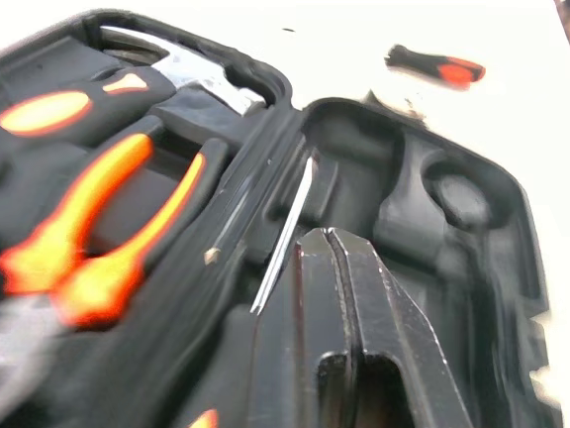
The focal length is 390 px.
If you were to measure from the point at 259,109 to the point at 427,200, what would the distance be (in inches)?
4.20

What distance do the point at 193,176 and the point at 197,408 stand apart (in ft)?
0.312

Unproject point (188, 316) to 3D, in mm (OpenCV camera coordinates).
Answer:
(-34, 36, 138)

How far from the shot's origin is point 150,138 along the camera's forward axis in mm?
192

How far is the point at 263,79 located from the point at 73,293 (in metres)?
0.165

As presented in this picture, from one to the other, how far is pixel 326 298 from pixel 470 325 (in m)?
0.146

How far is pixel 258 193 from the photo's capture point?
0.180m

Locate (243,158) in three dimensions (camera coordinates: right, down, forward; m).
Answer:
(-0.020, -0.027, 0.191)

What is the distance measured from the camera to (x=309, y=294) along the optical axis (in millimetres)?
65

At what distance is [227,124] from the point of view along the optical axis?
0.211 meters

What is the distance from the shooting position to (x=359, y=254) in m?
0.075

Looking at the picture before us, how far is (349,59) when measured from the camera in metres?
0.292

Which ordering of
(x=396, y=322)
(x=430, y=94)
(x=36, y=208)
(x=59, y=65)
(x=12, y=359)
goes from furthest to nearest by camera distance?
(x=430, y=94), (x=59, y=65), (x=36, y=208), (x=12, y=359), (x=396, y=322)

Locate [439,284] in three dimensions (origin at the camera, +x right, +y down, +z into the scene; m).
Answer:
(0.076, 0.035, 0.190)

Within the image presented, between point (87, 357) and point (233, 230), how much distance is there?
70mm

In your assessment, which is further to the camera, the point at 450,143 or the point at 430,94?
the point at 430,94

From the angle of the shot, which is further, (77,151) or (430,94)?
(430,94)

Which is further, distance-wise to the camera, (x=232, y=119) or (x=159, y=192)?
(x=232, y=119)

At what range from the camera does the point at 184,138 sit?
203mm

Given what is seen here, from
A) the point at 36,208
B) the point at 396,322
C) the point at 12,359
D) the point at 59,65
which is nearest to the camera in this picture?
the point at 396,322

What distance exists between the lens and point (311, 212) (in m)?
0.195

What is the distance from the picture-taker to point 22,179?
159mm

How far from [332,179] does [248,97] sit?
0.224 feet
